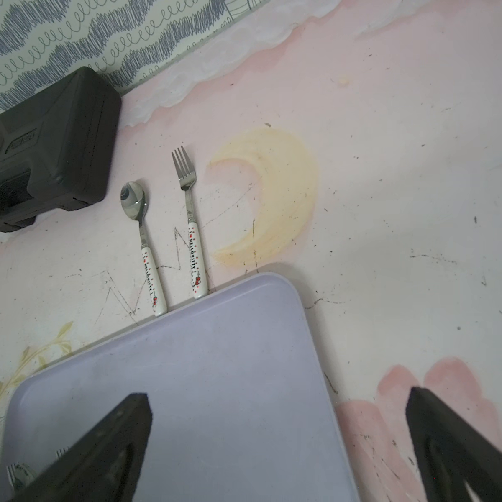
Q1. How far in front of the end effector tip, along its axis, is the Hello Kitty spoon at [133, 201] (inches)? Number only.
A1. 10.9

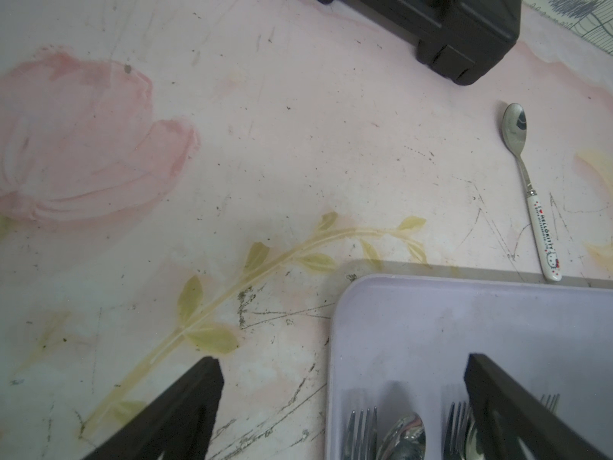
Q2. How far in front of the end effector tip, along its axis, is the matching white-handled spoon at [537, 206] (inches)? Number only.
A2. 7.1

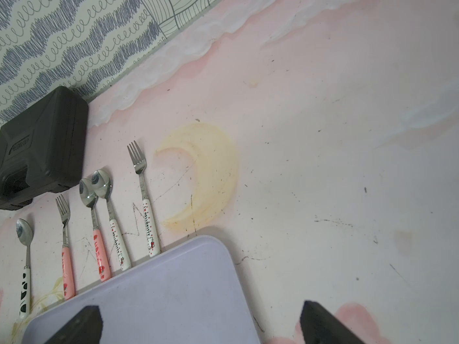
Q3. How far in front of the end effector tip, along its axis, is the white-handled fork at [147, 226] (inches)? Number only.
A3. 7.7

